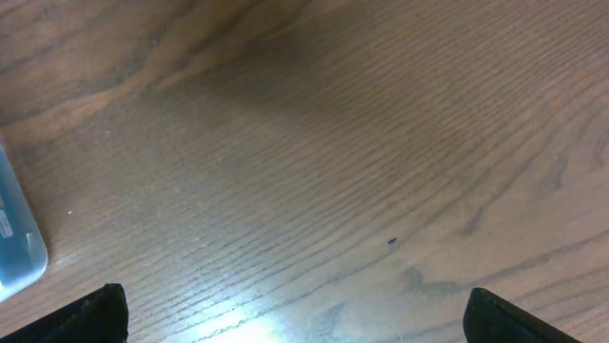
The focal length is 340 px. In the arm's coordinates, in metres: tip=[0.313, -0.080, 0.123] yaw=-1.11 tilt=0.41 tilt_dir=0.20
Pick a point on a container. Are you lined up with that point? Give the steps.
Container: at (4, 253)
Going straight down, the gripper lands at: (274, 234)
Gap right in the image ≈ -0.149 m
Gap up in the image ≈ -0.004 m
Image right, in the arm's axes = (cos(yaw), sin(yaw)) = (cos(-1.11), sin(-1.11)) = (0.445, -0.896)
Image up, in the arm's axes = (-sin(yaw), cos(yaw)) = (0.896, 0.445)
Move = gap right × image right + gap up × image up = -0.149 × (0.445, -0.896) + (-0.004) × (0.896, 0.445) = (-0.070, 0.132) m
Goal = tip + move = (0.313, -0.080) + (-0.070, 0.132) = (0.243, 0.052) m
Length of the move = √((-0.070)² + 0.132²) = 0.149 m
Lined up (within 0.02 m)? 0.149 ≥ 0.02, so no
